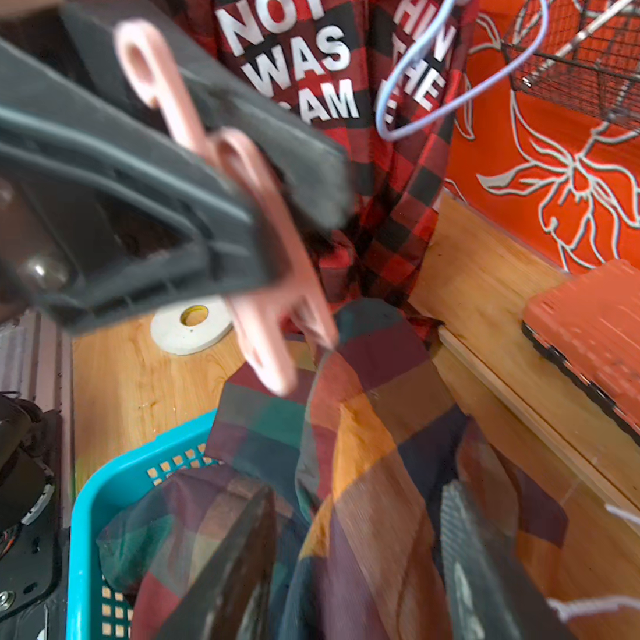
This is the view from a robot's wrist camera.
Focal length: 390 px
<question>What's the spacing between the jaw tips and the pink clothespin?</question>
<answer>~5.0cm</answer>
